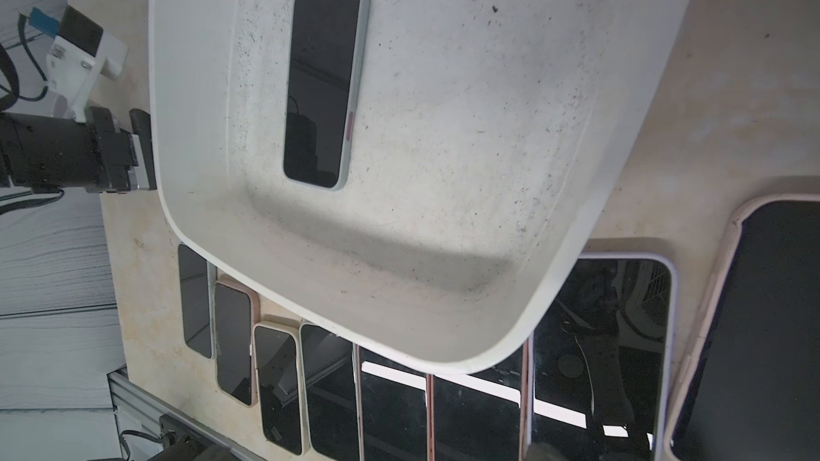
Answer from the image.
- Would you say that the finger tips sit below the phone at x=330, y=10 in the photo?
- Yes.
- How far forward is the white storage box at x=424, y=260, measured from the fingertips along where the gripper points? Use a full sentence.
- The approach depth from the fingertips to the white storage box is about 6.5in.
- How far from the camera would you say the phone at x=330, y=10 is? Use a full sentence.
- The phone at x=330, y=10 lies at roughly 9.8in from the camera.
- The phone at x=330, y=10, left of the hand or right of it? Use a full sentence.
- In this image, the phone at x=330, y=10 sits on the gripper's left.
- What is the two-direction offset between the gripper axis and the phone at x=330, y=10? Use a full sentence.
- Aligning the claw with the phone at x=330, y=10 in the end effector's frame takes 1.7in left and 6.1in up.
